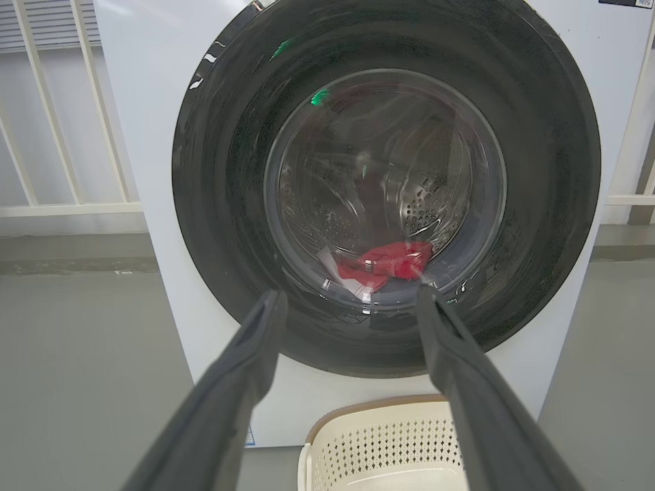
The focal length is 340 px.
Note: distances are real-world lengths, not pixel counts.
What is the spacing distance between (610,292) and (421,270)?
0.88 meters

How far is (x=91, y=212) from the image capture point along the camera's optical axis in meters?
1.15

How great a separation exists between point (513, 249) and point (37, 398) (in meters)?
0.95

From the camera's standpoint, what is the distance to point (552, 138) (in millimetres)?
315

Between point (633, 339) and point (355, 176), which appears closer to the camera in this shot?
point (355, 176)

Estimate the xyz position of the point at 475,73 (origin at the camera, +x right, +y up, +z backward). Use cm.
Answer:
(14.3, 16.7, -30.8)

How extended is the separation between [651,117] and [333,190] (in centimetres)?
119.7

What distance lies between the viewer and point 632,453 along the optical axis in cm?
53.0

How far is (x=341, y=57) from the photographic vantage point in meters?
0.32

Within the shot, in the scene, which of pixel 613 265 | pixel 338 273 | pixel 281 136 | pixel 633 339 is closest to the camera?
pixel 281 136

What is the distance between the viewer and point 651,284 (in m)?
0.97

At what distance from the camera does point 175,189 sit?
1.194 ft

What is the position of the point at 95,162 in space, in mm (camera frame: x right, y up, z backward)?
(-719, 259, -1090)

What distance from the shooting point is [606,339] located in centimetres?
78.3

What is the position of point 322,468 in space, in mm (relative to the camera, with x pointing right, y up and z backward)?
(-8, -319, -488)

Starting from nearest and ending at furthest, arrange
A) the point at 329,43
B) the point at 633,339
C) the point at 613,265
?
1. the point at 329,43
2. the point at 633,339
3. the point at 613,265

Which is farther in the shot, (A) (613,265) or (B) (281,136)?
(A) (613,265)

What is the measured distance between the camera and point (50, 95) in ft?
3.27

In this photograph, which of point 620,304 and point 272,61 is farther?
point 620,304

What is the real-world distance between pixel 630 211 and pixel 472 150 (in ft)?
4.03

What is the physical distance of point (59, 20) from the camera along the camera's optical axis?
0.90 meters

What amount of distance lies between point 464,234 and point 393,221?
10.0cm

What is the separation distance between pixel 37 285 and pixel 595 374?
5.215ft
